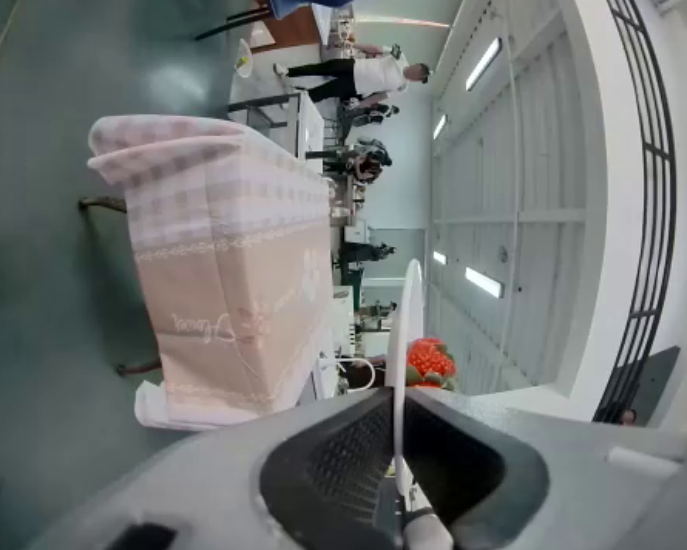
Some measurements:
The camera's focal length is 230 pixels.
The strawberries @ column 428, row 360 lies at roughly 5.5 in from the camera.
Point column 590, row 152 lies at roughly 36.9 in from the camera.
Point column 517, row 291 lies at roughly 94.8 in from the camera.
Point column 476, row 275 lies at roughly 119.2 in from the camera.
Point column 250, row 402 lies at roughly 18.8 in from the camera.
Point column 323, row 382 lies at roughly 58.7 in from the camera.
